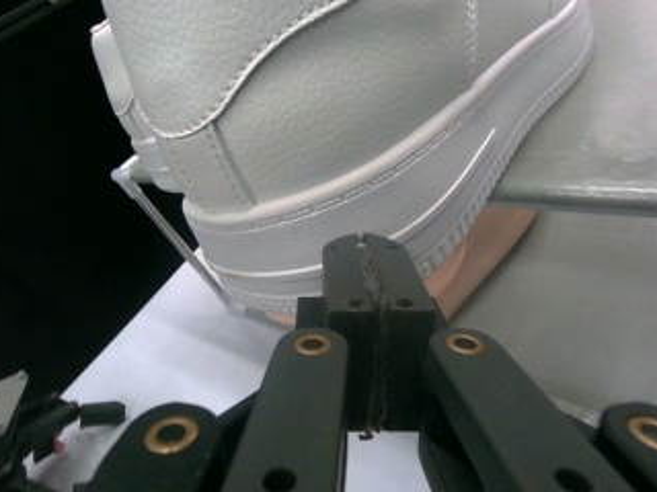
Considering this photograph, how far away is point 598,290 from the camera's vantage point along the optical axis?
318 millimetres

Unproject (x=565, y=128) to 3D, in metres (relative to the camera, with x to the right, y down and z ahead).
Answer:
(0.087, -0.044, 0.165)

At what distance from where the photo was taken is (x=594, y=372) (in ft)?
0.921

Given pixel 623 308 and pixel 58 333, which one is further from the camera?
pixel 58 333

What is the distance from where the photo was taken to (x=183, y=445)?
0.054 meters

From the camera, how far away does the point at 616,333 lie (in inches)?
11.47

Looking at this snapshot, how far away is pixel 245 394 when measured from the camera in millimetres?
397

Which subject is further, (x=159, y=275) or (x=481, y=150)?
(x=159, y=275)

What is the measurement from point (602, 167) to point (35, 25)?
4.159 ft

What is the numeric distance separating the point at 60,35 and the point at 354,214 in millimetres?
1247

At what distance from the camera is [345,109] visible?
12.7 centimetres

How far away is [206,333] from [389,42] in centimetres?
41.7

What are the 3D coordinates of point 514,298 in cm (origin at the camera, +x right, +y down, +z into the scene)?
(14.2, 4.0, 34.4)

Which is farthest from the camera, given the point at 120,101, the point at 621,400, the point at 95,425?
the point at 95,425

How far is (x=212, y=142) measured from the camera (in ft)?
0.441

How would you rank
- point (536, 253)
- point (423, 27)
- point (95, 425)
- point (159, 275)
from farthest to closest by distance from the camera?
point (159, 275) → point (95, 425) → point (536, 253) → point (423, 27)

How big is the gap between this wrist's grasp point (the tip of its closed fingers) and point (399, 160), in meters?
0.031

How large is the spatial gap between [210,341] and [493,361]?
17.30 inches

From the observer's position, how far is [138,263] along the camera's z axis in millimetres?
1302

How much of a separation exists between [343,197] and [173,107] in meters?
0.060

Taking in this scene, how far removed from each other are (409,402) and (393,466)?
247 millimetres

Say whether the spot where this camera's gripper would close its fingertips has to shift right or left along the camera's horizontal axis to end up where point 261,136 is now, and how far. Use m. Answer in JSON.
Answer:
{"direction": "left", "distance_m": 0.027}

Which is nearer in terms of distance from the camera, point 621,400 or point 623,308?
point 621,400

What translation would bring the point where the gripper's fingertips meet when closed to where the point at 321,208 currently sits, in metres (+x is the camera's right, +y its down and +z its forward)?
(-0.009, -0.017, 0.012)

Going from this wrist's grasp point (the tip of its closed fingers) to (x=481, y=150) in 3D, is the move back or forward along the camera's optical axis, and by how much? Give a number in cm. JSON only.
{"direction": "forward", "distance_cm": 2.1}

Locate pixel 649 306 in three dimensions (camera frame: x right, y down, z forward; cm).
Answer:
(21.1, 4.0, 29.4)

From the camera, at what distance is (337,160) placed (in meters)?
0.118
